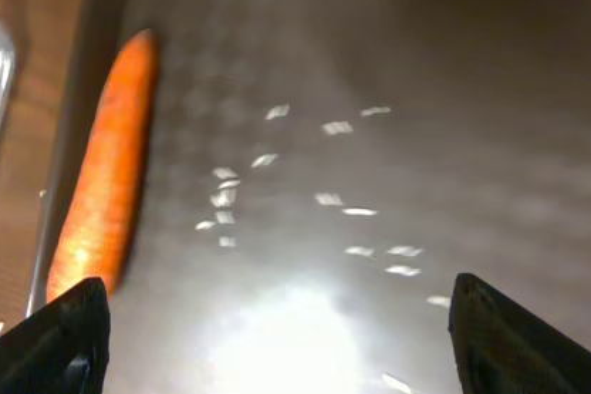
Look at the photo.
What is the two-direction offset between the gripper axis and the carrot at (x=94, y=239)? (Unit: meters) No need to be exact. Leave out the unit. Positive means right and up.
-0.08, -0.05
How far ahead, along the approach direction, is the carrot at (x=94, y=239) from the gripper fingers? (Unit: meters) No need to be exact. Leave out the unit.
0.09
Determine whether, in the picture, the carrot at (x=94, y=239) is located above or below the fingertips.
above
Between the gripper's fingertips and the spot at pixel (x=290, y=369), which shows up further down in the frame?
the spot at pixel (x=290, y=369)
